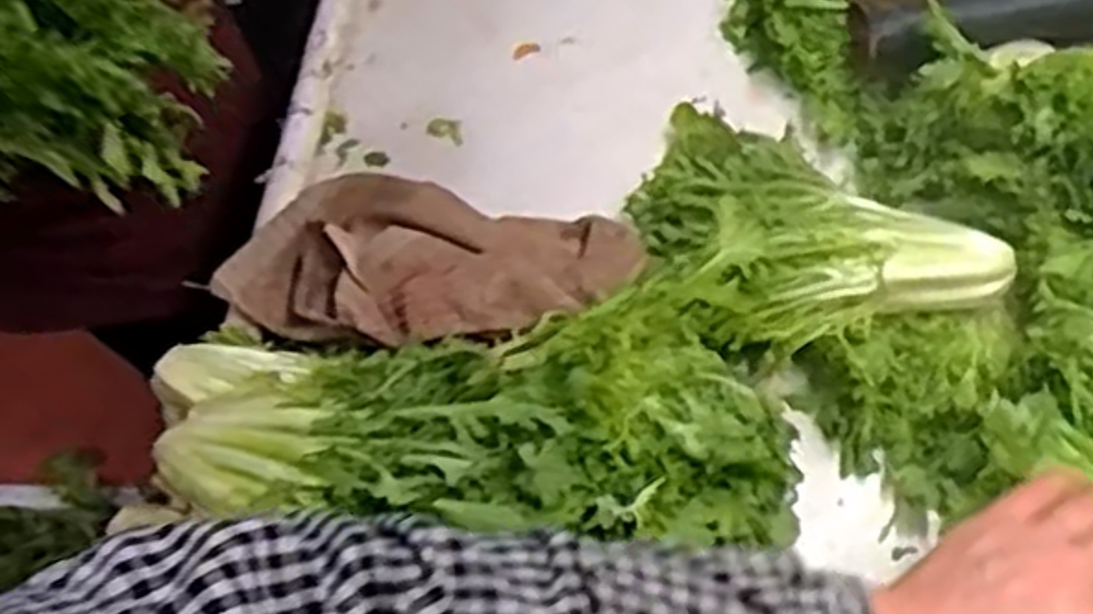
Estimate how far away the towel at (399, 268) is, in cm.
74.5
